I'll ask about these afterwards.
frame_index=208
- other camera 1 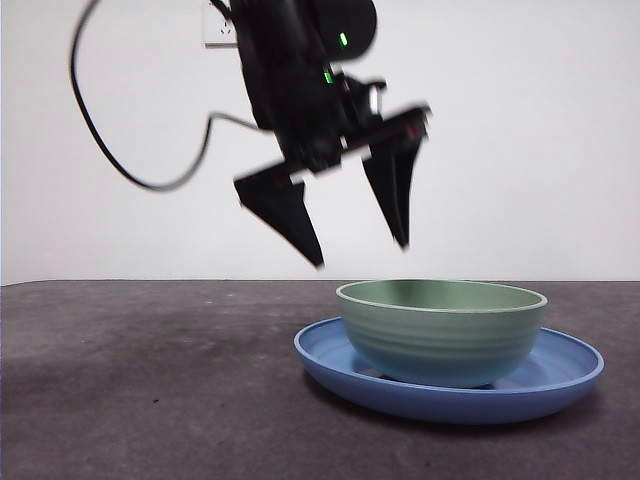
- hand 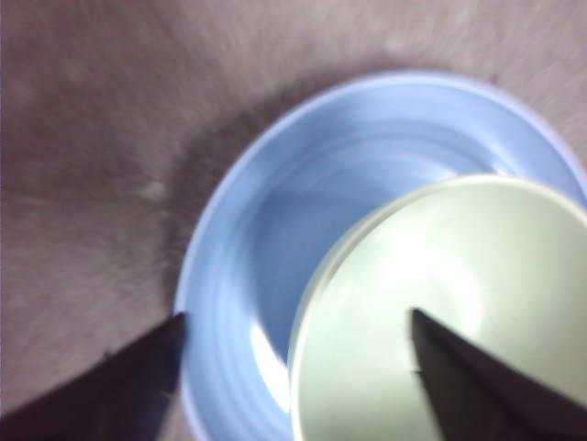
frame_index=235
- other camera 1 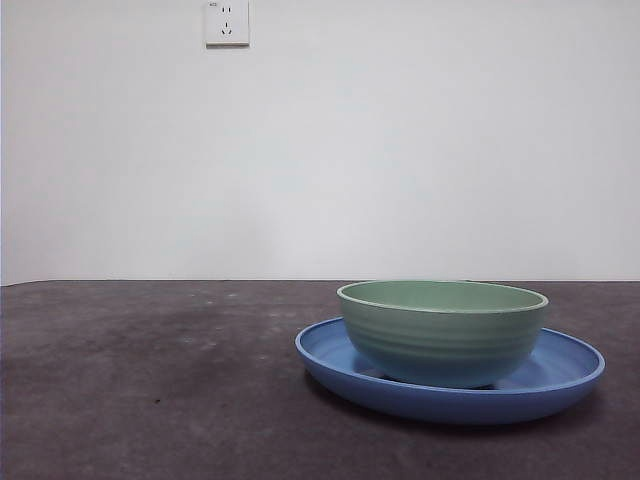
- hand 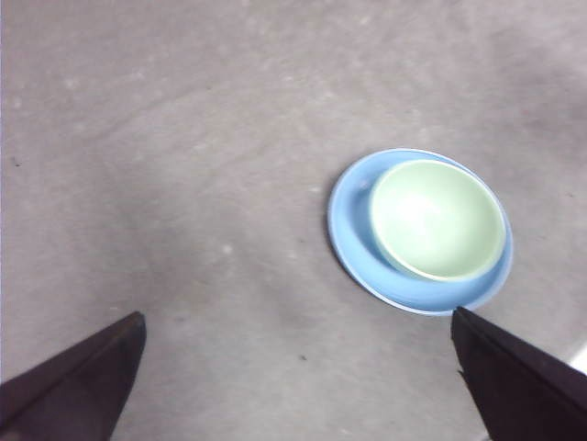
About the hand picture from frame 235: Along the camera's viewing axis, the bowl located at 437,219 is 49 cm out.
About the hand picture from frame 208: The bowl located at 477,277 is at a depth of 19 cm.
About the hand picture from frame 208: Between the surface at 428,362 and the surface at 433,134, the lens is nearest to the surface at 428,362.
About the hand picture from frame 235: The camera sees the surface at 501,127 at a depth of 57 cm.
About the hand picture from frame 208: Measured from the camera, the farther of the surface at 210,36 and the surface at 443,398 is the surface at 210,36.
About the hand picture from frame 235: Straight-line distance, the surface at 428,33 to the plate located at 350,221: 36 cm.
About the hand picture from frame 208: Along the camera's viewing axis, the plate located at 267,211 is 17 cm out.
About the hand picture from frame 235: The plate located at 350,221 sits 47 cm from the camera.
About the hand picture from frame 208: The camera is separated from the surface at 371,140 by 18 cm.
